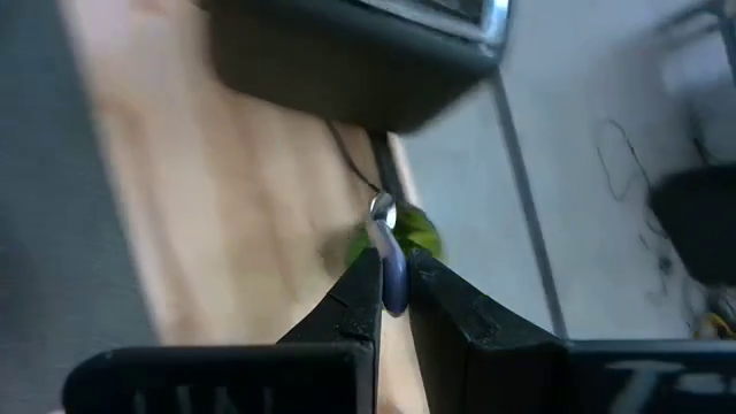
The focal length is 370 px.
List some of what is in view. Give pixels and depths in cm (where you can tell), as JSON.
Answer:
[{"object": "green tumbler", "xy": [419, 236], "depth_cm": 33.7}, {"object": "slim silvery utensil", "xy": [384, 219]}]

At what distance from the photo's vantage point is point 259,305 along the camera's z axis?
0.378 meters

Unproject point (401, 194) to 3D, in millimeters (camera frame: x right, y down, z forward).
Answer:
(42, -10, 445)

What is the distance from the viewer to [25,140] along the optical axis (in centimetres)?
31.9

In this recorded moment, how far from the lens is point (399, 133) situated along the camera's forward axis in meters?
0.426

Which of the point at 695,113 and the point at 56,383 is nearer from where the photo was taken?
the point at 56,383

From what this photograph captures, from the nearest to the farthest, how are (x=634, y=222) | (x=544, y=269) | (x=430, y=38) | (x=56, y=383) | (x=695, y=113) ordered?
(x=430, y=38) < (x=56, y=383) < (x=544, y=269) < (x=634, y=222) < (x=695, y=113)

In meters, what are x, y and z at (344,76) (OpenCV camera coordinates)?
(-0.019, -0.112, 0.331)

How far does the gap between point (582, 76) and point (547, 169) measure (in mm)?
586

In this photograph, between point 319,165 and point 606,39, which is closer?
point 319,165

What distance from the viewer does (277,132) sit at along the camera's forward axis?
406 mm

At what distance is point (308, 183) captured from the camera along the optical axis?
41.4cm

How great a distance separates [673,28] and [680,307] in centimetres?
164.5

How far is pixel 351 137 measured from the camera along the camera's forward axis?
0.440 meters

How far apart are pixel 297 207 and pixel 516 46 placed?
1712mm

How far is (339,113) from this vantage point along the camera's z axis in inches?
15.82

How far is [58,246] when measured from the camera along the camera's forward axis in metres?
0.319

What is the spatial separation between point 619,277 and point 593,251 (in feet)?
0.698
